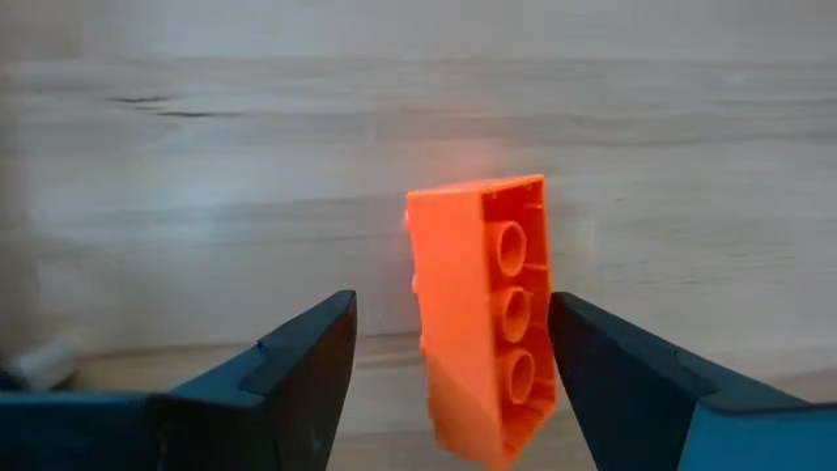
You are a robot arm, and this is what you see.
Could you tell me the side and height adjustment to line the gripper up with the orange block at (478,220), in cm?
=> Right: 0 cm, then up: 3 cm
